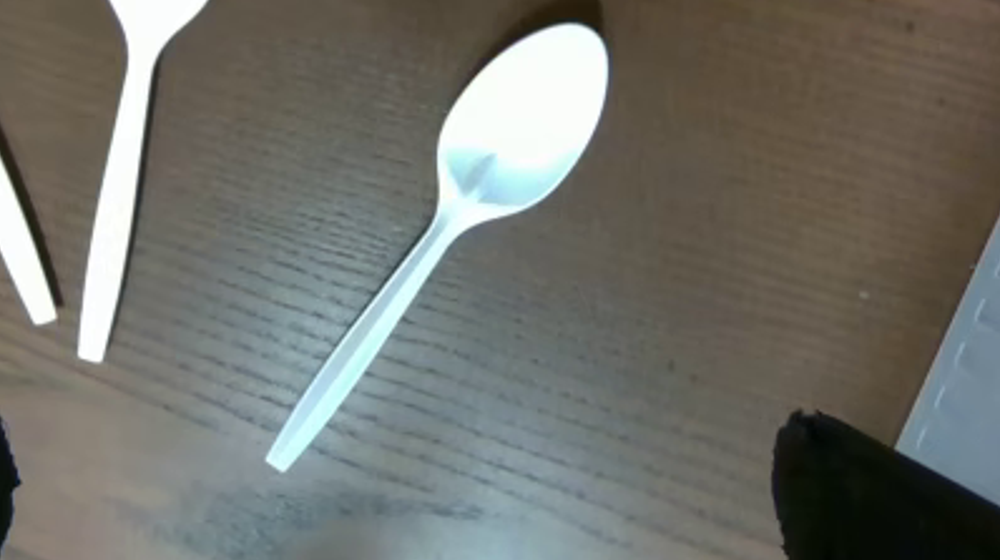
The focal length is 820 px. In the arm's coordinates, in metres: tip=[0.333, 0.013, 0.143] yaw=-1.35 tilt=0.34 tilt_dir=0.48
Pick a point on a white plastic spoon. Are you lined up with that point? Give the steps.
White plastic spoon: at (523, 116)
Spot straight below the gripper: (427, 216)
Error right in the image: about 0.027 m
Error up in the image: about 0.031 m
Image right, in the arm's axes = (cos(yaw), sin(yaw)) = (cos(-1.35), sin(-1.35)) = (0.219, -0.976)
Image up, in the arm's axes = (-sin(yaw), cos(yaw)) = (0.976, 0.219)
Move = error right * image right + error up * image up = 0.027 * (0.219, -0.976) + 0.031 * (0.976, 0.219) = (0.036, -0.020) m
Goal = tip + move = (0.333, 0.013) + (0.036, -0.020) = (0.369, -0.007) m
Length of the move = sqrt(0.036^2 + (-0.020)^2) = 0.041 m
Lined up (within 0.02 m)? 0.041 >= 0.02, so no
